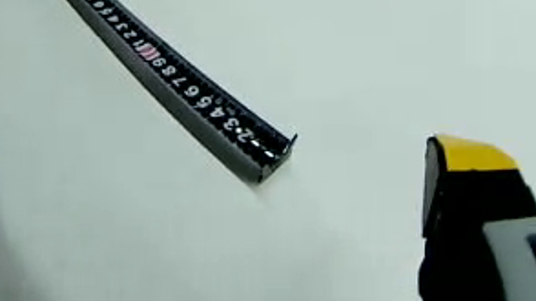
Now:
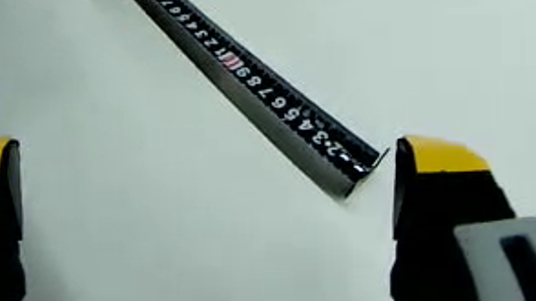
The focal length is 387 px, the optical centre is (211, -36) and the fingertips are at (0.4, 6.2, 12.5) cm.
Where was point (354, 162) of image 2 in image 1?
[264, 148]
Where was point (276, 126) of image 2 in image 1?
[189, 114]
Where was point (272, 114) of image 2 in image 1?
[185, 102]
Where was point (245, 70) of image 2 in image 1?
[161, 60]
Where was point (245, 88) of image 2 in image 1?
[159, 77]
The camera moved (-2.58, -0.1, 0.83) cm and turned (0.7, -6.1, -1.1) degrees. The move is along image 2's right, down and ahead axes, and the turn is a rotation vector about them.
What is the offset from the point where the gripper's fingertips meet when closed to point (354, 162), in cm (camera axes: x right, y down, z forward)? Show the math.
Match in image 1: (264, 148)
Lens distortion: too large to triangulate
Depth by eye ≈ 15.7 cm
Right of the camera ≈ 6.8 cm
Down from the camera ≈ 9.4 cm
From the fingertips = (right, down, depth) − fingertips = (6.8, 9.4, 15.7) − (0.4, 6.2, 12.5) = (6.4, 3.2, 3.2) cm
If I closed now, would that point be between the fingertips? no
